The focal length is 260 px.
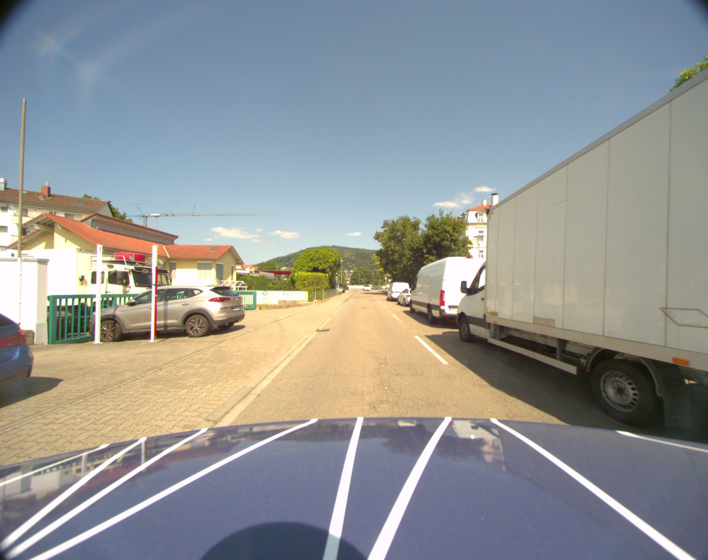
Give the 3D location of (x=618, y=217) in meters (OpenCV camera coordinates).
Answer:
(2.83, -0.67, 2.72)

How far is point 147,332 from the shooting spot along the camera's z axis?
7863 mm

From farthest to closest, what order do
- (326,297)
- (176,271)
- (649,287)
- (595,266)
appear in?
(176,271), (326,297), (595,266), (649,287)

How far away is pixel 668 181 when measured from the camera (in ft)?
7.50

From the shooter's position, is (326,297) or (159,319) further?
(326,297)

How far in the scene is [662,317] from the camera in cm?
227

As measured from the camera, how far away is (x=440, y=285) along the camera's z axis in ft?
31.3

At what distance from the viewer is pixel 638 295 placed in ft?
8.13

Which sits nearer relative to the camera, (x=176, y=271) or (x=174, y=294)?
(x=174, y=294)

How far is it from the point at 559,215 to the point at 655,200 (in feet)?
3.90

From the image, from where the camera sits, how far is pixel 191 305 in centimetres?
804

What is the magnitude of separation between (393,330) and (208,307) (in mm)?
5850

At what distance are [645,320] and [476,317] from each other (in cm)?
400

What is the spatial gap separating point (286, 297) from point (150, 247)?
2427 centimetres

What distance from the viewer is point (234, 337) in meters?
8.52

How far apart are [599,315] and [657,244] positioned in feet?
2.96

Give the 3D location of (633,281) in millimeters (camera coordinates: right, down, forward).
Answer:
(2818, 16, 2540)

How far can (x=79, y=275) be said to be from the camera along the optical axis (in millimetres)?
10758

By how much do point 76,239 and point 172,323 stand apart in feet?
95.7

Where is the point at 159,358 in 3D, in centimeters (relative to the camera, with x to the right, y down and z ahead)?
(-449, 181, 607)

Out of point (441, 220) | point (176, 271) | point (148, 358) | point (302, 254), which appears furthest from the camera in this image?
point (176, 271)

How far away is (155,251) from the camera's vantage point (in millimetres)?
33071

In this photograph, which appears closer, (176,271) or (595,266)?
(595,266)
